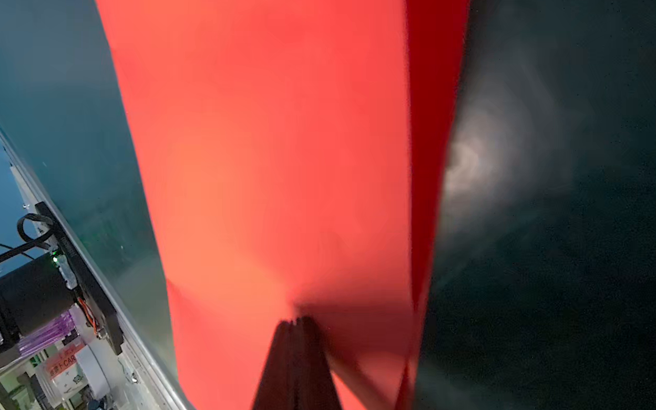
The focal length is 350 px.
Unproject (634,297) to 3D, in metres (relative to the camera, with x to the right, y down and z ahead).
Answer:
(0.035, 0.009, 0.048)

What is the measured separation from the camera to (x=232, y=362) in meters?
0.145

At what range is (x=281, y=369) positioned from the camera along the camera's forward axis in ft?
0.264

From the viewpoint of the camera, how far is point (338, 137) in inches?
2.37

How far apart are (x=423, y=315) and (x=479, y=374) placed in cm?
1.2

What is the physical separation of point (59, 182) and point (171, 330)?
17.0cm

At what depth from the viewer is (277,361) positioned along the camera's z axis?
0.083 meters

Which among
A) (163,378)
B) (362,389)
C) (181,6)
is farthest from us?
(163,378)

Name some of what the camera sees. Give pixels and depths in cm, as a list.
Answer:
- paper (260, 92): 6.5 cm

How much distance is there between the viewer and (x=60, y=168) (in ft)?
0.824

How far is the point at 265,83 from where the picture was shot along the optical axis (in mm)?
63

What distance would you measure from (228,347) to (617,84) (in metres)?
0.137

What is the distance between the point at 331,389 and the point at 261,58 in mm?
62

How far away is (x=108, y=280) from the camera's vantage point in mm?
295

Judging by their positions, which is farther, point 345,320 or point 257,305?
point 257,305

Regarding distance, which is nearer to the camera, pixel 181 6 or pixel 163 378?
pixel 181 6

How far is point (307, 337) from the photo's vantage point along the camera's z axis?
0.291ft

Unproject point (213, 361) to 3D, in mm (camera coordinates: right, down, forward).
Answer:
(-50, 61, 160)
